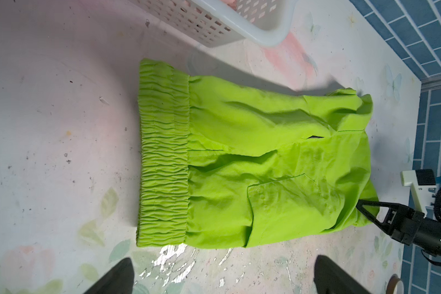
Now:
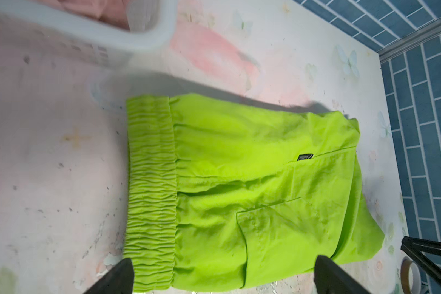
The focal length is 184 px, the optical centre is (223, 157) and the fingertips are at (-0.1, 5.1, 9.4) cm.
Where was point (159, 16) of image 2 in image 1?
[280, 19]
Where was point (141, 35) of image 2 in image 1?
[263, 32]
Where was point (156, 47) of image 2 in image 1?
[270, 45]
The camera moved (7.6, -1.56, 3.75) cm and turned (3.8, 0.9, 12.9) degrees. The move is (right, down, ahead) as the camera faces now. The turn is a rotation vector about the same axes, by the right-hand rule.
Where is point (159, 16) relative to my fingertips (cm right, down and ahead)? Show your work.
Same point in image 1: (280, 19)
Lens distortion: small
With the camera's turn undone = (280, 19) rotated by (-3.8, -0.9, -12.9) degrees = (245, 29)
Shift in x = 245 − 159 = 86 px
Pixels from centre = 245 − 223 = 22 px
Depth = (focal length × move right − pixels from centre × move ahead) ÷ shift = (184 × 7.6 − 22 × 3.75) ÷ 86 = (1398.4 − 82.5) ÷ 86 = 1315.9 ÷ 86 = 15.3 cm
Right of the camera ≈ -5.3 cm
Down from the camera ≈ -11.0 cm
Offset = (right, down, depth) − fingertips = (-5.3, -11.0, 15.3) − (-0.1, 5.1, 9.4) = (-5.2, -16.1, 5.9) cm
Would closing now pinch that exact spot? no
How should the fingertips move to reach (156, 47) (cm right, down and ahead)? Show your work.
Same point in image 1: (270, 45)
Lens distortion: small
With the camera's turn undone = (270, 45) rotated by (-3.8, -0.9, -12.9) degrees = (241, 54)
Shift in x = 241 − 156 = 85 px
Pixels from centre = 241 − 223 = 18 px
Depth = (focal length × move right − pixels from centre × move ahead) ÷ shift = (184 × 7.6 − 18 × 3.75) ÷ 85 = (1398.4 − 67.5) ÷ 85 = 1330.9 ÷ 85 = 15.7 cm
Right of the camera ≈ -5.6 cm
Down from the camera ≈ -8.8 cm
Offset = (right, down, depth) − fingertips = (-5.6, -8.8, 15.7) − (-0.1, 5.1, 9.4) = (-5.5, -13.9, 6.3) cm
Would closing now pinch that exact spot? no
